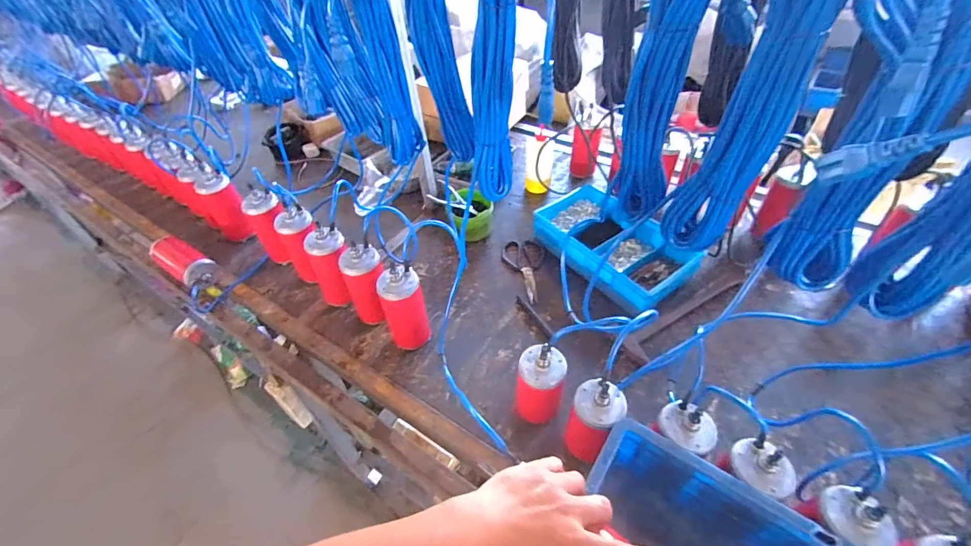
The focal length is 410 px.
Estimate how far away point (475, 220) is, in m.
1.014
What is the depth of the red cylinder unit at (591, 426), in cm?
63.1
